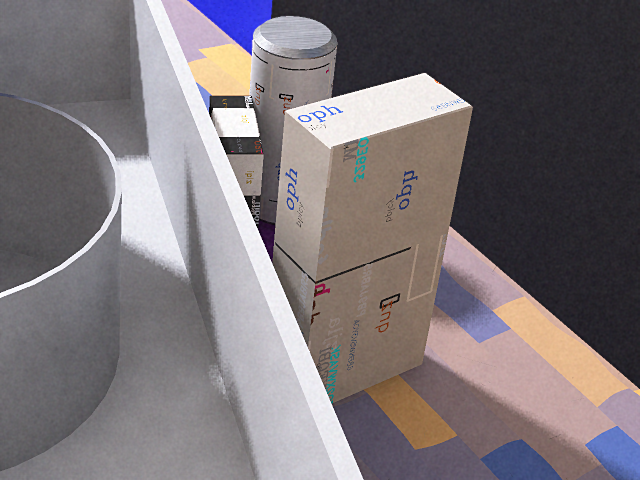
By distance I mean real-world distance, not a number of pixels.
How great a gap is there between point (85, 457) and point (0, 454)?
44 millimetres

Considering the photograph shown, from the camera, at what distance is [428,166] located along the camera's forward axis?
0.574m

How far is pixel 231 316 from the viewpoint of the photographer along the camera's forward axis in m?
0.605

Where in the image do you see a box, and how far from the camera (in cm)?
(368, 224), 57.2 cm

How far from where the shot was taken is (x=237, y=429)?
0.618m

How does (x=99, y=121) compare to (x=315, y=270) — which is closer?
(x=315, y=270)

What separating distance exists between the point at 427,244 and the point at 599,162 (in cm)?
47.0

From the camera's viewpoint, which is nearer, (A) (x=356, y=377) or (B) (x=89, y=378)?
(B) (x=89, y=378)

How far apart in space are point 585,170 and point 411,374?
17.68 inches

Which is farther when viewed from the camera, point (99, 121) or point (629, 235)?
point (629, 235)

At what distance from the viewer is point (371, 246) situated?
1.913 ft

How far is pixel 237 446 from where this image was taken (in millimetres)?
608

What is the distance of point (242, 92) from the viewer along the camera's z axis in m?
0.916

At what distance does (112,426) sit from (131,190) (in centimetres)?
22.3

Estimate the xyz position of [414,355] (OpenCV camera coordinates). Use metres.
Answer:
(0.055, 0.067, 0.664)

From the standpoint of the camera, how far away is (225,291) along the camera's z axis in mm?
613

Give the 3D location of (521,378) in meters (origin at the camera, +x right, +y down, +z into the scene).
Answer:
(0.120, 0.082, 0.675)

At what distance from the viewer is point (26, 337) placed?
53.7 cm
